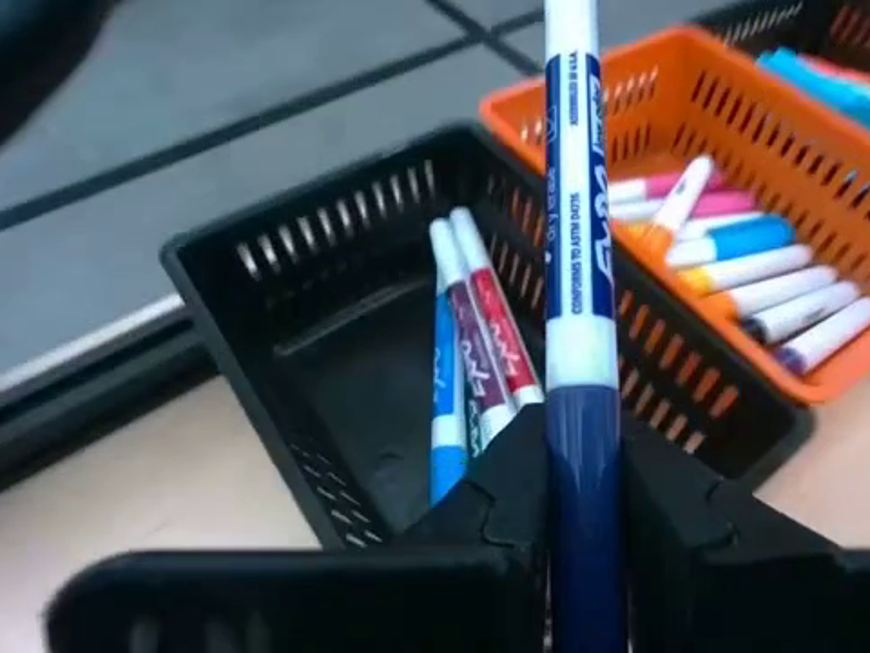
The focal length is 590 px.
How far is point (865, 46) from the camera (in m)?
0.295
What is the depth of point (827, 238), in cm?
23.3
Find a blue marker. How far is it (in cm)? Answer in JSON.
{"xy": [582, 401], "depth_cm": 8.2}
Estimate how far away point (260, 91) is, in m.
1.720
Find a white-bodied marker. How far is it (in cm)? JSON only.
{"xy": [812, 347], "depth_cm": 20.9}
